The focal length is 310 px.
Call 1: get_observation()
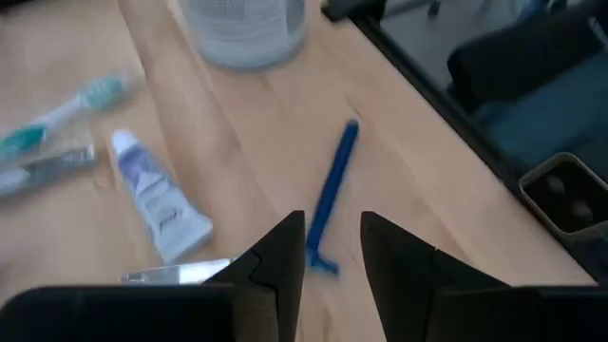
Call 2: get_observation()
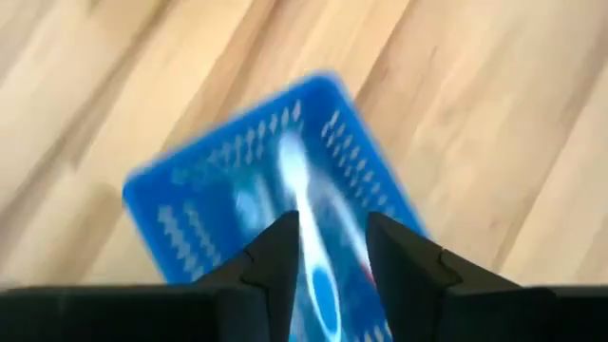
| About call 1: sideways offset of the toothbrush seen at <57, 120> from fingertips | left: 21 cm |
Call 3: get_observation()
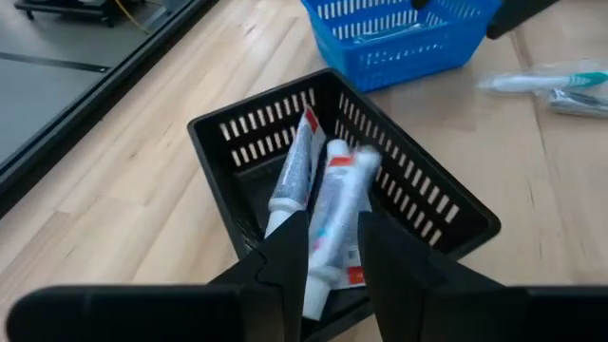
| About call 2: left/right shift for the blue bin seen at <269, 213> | left: 3 cm |
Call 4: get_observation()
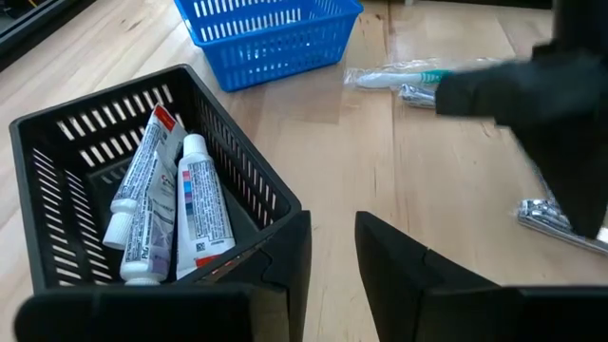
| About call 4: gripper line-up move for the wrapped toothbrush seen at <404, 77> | right: 8 cm, up: 4 cm |
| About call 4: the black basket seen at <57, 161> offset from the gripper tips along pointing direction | 9 cm |
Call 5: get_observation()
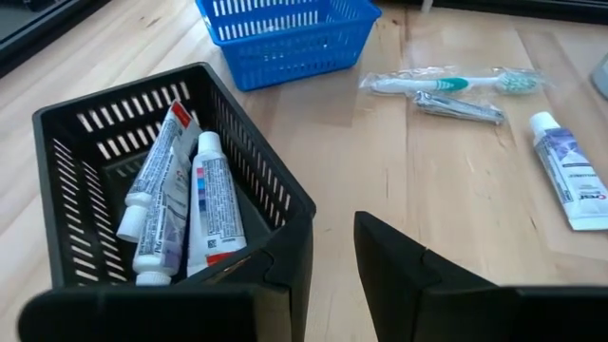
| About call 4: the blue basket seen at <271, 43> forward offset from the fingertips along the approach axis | 19 cm |
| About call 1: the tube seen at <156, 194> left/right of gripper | left |
